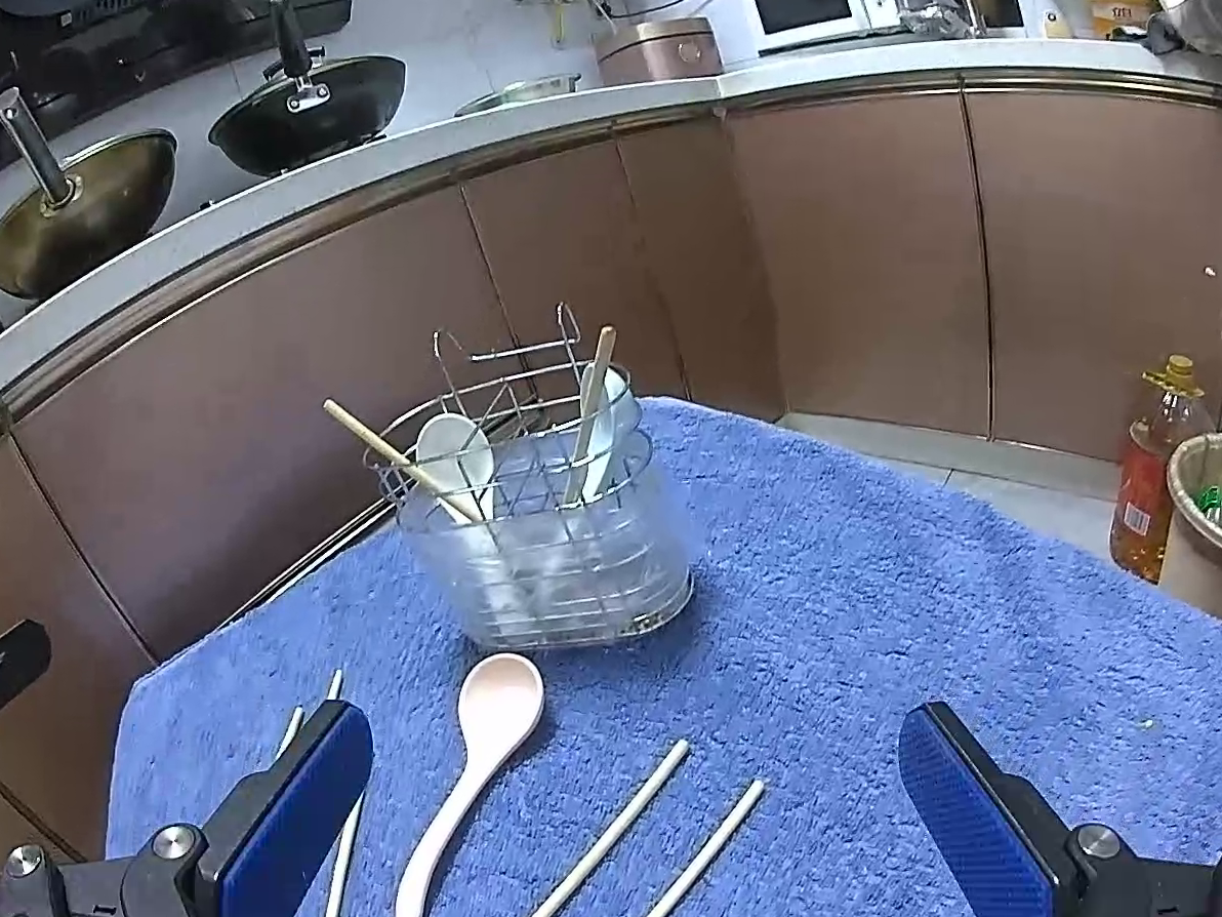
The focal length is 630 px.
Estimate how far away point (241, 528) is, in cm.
54.0
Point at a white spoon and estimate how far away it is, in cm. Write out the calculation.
Position in the image: (454, 449)
Opposite edges: (441, 485), (489, 443)
Size in the image = √((489 − 441)² + (485 − 443)²) = 64 px
Real size ≈ 3.4 cm
Distance from the camera = focal length × real size / size in the image = 630 × 3.4 / 64 = 33.5 cm
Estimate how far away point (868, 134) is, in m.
0.82
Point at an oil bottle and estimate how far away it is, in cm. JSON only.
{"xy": [1172, 412], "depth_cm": 63.4}
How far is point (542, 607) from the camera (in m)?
0.32
